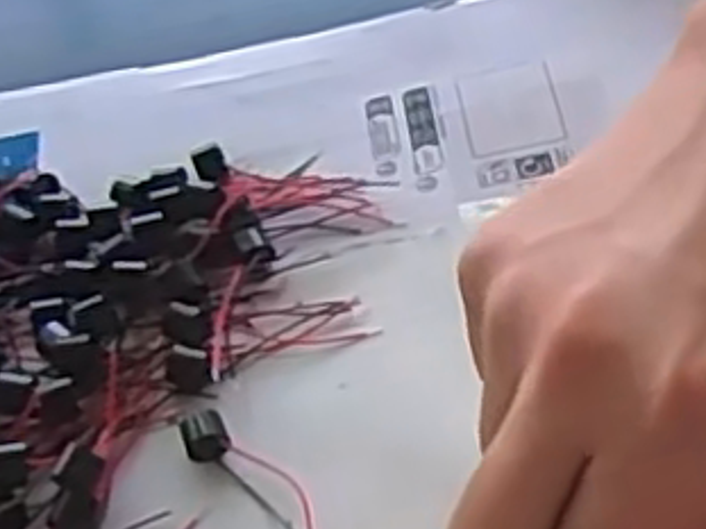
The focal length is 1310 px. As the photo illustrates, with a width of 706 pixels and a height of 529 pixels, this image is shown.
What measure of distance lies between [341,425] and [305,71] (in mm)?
149

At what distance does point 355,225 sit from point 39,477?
0.117 meters

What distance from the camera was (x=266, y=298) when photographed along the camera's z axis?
394mm

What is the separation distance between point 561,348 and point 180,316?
0.177 meters

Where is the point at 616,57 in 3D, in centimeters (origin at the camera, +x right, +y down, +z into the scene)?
(8.7, -6.9, 42.7)

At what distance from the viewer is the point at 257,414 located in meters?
0.370

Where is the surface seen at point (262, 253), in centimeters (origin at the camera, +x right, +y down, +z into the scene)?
(-2.7, -0.4, 40.1)

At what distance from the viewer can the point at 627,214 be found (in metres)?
0.249

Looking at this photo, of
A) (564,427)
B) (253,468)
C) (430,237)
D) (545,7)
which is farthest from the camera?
(545,7)

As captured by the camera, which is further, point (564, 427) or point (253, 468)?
point (253, 468)

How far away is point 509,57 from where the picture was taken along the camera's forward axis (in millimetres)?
439

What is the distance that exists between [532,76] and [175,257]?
131mm

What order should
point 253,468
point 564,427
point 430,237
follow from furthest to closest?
point 430,237 > point 253,468 > point 564,427

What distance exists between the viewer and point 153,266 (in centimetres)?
39.8

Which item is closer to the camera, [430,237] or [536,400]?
[536,400]

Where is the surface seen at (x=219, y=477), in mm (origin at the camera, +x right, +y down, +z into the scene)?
(-35, 57, 360)

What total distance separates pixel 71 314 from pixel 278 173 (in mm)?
79

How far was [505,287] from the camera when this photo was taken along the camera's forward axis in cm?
25.7

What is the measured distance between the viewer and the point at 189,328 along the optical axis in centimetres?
38.8

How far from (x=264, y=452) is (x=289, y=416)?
0.52 inches

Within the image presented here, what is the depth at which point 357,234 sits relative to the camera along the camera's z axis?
40.7cm

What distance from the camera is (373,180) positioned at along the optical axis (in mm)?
417

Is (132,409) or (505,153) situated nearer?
(132,409)
